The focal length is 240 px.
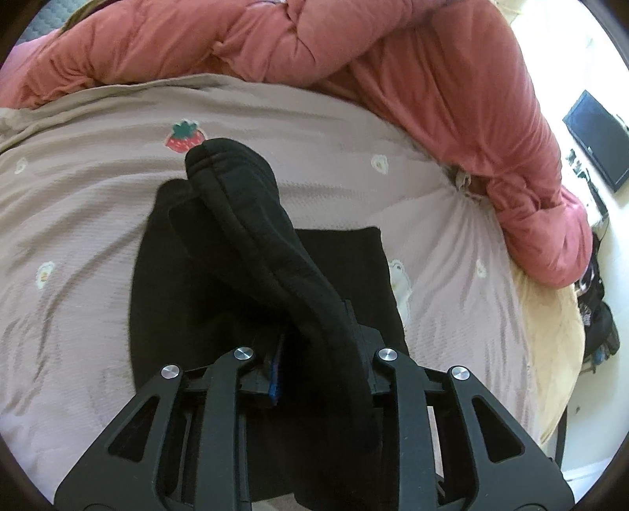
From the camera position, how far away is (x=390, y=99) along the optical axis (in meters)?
0.365

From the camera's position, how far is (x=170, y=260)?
172mm

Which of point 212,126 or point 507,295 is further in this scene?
point 507,295

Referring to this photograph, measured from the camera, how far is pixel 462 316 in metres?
0.264

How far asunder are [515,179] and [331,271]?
43.7 centimetres

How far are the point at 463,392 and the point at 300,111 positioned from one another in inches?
15.01

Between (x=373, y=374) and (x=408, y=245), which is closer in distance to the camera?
(x=373, y=374)

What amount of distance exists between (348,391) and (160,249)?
182 mm

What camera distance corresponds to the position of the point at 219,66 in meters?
0.280

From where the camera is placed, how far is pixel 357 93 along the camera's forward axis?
1.300 ft

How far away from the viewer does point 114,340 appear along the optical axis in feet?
0.443

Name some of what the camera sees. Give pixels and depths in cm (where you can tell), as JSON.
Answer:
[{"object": "black garment", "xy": [251, 236], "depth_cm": 8.8}, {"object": "bunched salmon-pink duvet", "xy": [412, 71], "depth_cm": 31.0}, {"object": "dark screen", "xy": [598, 138]}]

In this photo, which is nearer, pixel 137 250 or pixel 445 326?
pixel 137 250

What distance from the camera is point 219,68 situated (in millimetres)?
282

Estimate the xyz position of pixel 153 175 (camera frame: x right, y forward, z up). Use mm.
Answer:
(-165, 202, 77)

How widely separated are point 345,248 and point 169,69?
37.9cm

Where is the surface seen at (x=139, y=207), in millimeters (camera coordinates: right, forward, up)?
(-170, 190, 43)

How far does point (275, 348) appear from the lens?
83 millimetres
